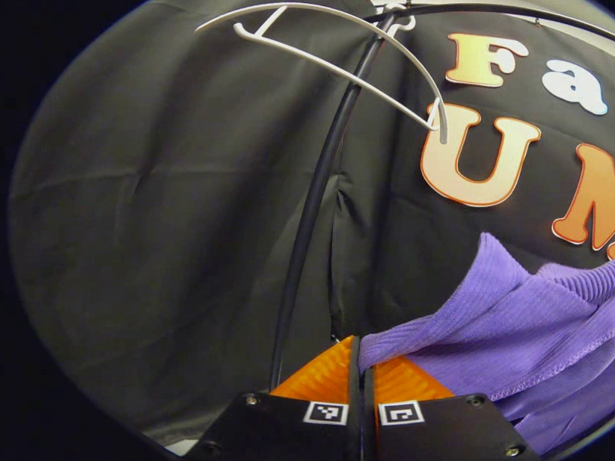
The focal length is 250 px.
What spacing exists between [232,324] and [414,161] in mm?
758

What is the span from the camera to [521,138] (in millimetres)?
388

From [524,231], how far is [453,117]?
16.34 inches

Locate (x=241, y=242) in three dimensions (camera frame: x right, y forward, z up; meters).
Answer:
(-0.164, 0.585, -0.033)

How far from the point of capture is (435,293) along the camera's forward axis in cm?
61.8

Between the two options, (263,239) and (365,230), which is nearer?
(263,239)

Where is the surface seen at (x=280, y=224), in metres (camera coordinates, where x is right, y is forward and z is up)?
(-0.076, 0.669, 0.019)

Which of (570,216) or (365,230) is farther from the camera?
(365,230)

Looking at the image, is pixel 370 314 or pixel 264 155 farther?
pixel 370 314

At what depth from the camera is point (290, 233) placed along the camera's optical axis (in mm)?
707

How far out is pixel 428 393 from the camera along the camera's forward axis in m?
0.07

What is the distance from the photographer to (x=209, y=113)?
405mm

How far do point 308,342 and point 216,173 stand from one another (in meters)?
0.70

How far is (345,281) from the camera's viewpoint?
0.85m

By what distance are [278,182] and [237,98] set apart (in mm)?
270

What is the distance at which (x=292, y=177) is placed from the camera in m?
0.66

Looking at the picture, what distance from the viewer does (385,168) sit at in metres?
0.75
